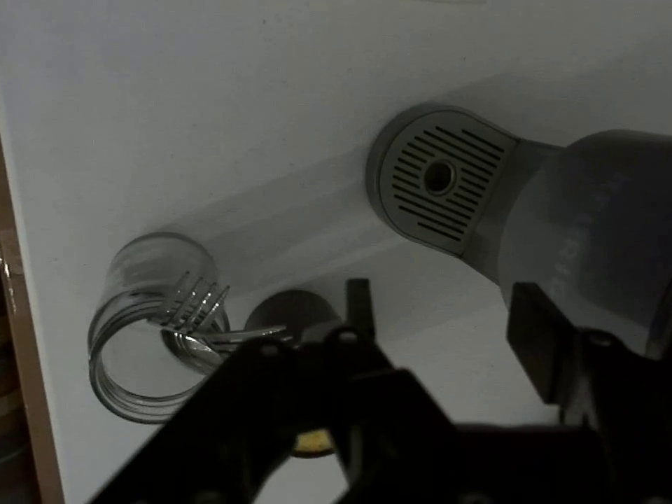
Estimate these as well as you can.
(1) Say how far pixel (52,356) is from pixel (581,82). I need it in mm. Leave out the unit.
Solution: 486
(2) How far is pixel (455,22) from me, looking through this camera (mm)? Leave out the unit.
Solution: 395
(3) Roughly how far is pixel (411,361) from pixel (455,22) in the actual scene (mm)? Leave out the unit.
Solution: 298
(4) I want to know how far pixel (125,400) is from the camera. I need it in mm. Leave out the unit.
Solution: 287
